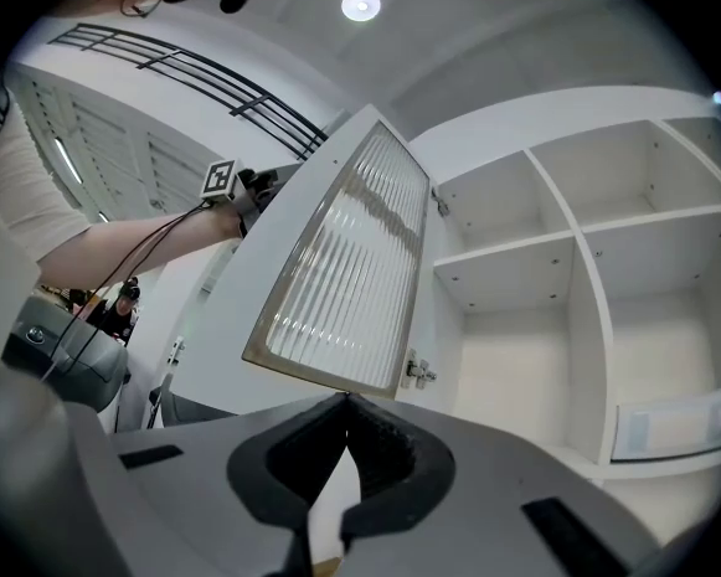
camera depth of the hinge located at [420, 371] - 29.1 centimeters
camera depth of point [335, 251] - 23.1 centimeters
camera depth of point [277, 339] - 16.6 centimeters
